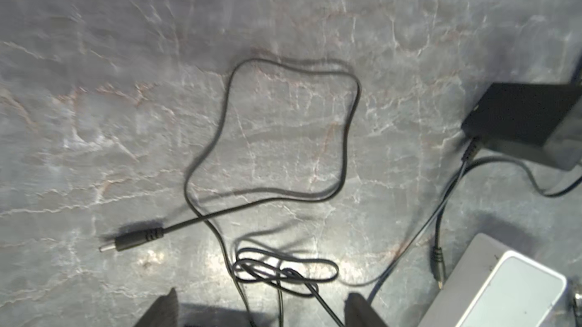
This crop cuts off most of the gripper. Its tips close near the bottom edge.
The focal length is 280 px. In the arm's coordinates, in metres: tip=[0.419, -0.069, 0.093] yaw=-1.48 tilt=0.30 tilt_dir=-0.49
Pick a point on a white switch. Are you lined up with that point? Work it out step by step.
White switch: at (489, 322)
Spot straight below the gripper: (230, 212)
Error right in the picture ≈ 0.178 m
Error up in the picture ≈ -0.082 m
Picture right, in the arm's axes = (cos(yaw), sin(yaw)) = (cos(-1.48), sin(-1.48)) = (0.091, -0.996)
Picture up, in the arm's axes = (-sin(yaw), cos(yaw)) = (0.996, 0.091)
Move = error right * picture right + error up * picture up = 0.178 * (0.091, -0.996) + (-0.082) * (0.996, 0.091) = (-0.065, -0.185) m
Goal = tip + move = (0.419, -0.069) + (-0.065, -0.185) = (0.354, -0.254) m
Length of the move = sqrt((-0.065)^2 + (-0.185)^2) = 0.196 m
Lined up (within 0.02 m)? 0.196 >= 0.02, so no
